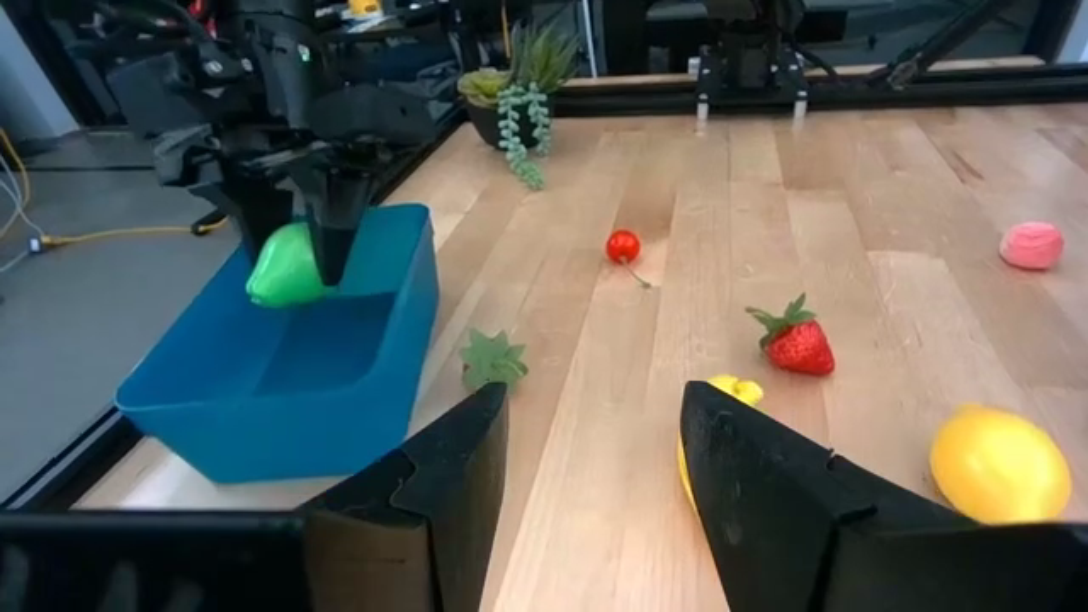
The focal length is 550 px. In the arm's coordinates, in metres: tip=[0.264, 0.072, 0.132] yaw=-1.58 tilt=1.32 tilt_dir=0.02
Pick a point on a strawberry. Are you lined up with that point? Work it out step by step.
Strawberry: at (794, 345)
Spot straight below the gripper: below the image
Gap right in the image: about 0.110 m
Gap up in the image: about 0.155 m
Image right, in the arm's axes = (cos(yaw), sin(yaw)) = (cos(-1.58), sin(-1.58)) = (-0.009, -1.000)
Image up, in the arm's axes = (-sin(yaw), cos(yaw)) = (1.000, -0.009)
Move = gap right * image right + gap up * image up = 0.110 * (-0.009, -1.000) + 0.155 * (1.000, -0.009) = (0.154, -0.111) m
Goal = tip + move = (0.264, 0.072) + (0.154, -0.111) = (0.418, -0.039) m
Length of the move = sqrt(0.154^2 + (-0.111)^2) = 0.190 m
Lined up (within 0.02 m)? 0.190 >= 0.02, so no
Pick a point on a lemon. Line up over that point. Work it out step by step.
Lemon: at (998, 466)
Spot straight below the gripper: below the image
Gap right in the image: about 0.151 m
Gap up in the image: about 0.059 m
Image right, in the arm's axes = (cos(yaw), sin(yaw)) = (cos(-1.58), sin(-1.58)) = (-0.009, -1.000)
Image up, in the arm's axes = (-sin(yaw), cos(yaw)) = (1.000, -0.009)
Move = gap right * image right + gap up * image up = 0.151 * (-0.009, -1.000) + 0.059 * (1.000, -0.009) = (0.058, -0.152) m
Goal = tip + move = (0.264, 0.072) + (0.058, -0.152) = (0.322, -0.080) m
Length of the move = sqrt(0.058^2 + (-0.152)^2) = 0.163 m
Lined up before the move (within 0.02 m)? 0.163 >= 0.02, so no
